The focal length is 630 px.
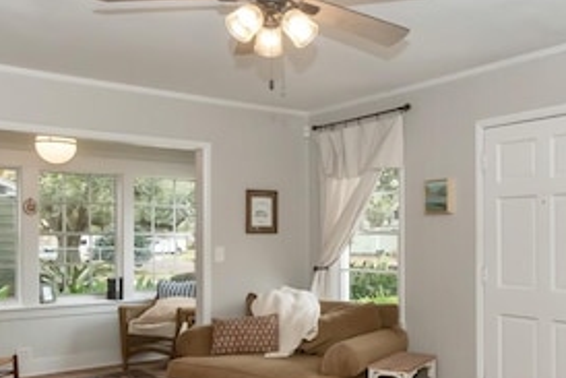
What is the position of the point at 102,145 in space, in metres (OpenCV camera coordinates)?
(-1.70, -0.37, 6.65)

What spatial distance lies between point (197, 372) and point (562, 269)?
244cm

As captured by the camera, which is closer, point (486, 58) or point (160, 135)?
point (486, 58)

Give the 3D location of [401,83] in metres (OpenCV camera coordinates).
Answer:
(0.85, -0.73, 4.50)

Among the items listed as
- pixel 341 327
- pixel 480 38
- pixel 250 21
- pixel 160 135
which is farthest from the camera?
pixel 160 135

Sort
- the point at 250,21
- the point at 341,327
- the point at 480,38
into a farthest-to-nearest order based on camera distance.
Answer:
the point at 341,327 → the point at 480,38 → the point at 250,21

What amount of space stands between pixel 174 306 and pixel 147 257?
91 cm

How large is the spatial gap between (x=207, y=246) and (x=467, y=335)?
2.19 m

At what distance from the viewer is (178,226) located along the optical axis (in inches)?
288

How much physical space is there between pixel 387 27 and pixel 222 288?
10.4 feet

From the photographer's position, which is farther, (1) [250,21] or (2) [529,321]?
(2) [529,321]

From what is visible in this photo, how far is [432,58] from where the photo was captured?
3885 mm

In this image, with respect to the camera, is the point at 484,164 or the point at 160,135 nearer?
the point at 484,164

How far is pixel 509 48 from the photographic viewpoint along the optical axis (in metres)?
3.63

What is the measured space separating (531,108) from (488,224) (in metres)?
0.76

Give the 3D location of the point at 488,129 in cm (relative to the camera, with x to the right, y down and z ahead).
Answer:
(132, -38, 395)

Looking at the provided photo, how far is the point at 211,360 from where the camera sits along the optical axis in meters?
4.19

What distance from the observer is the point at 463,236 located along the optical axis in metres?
4.06

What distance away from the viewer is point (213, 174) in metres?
5.18

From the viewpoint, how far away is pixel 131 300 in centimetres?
688

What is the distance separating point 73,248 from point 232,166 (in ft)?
8.07

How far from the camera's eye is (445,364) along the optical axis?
4.11 meters

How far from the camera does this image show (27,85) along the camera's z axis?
4.56m
